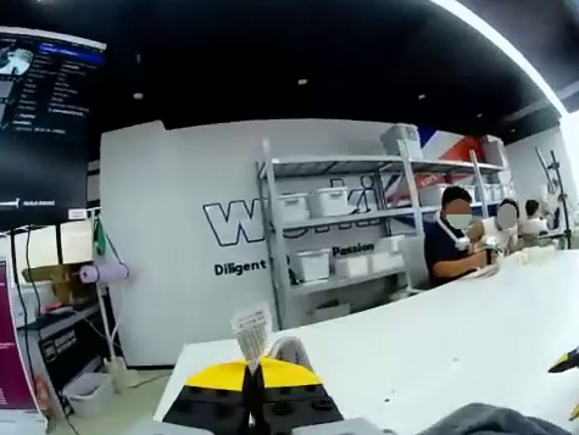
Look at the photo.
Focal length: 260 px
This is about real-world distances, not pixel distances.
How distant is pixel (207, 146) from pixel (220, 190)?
Looks like 20.9 inches.
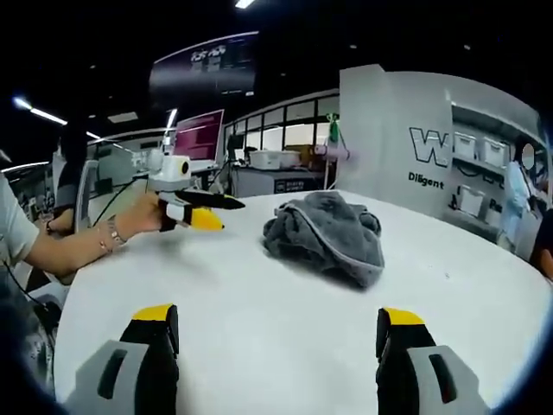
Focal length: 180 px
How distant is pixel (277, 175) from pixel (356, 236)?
Looks like 77.8 inches.
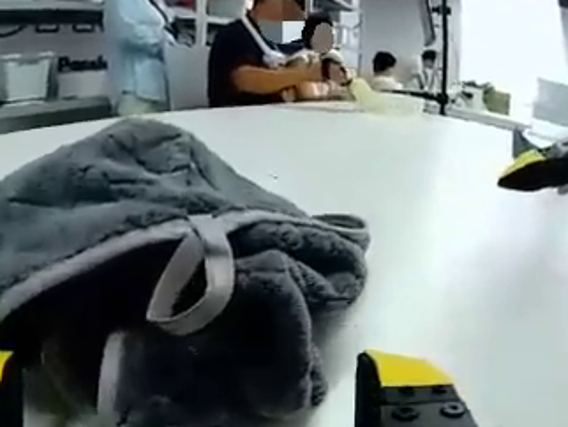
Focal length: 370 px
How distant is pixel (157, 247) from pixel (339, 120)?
Looks like 38.8 inches.
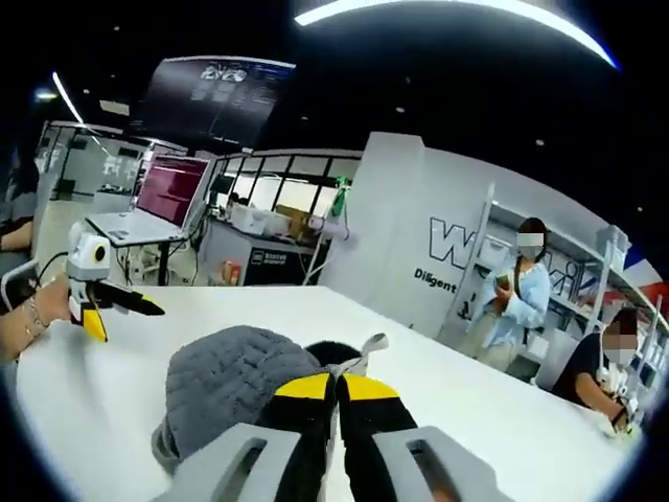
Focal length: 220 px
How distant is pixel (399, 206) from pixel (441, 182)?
Looks like 25.1 inches.
